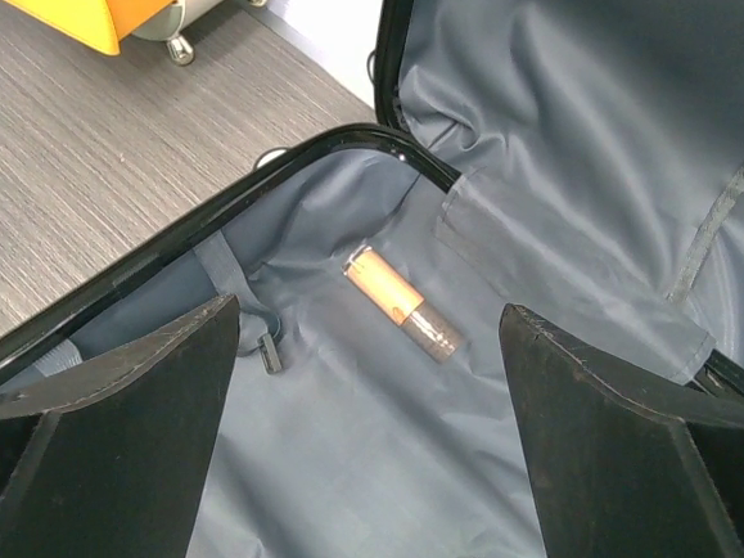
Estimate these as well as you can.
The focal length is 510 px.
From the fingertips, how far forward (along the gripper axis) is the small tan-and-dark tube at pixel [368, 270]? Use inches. approximately 6.9 inches
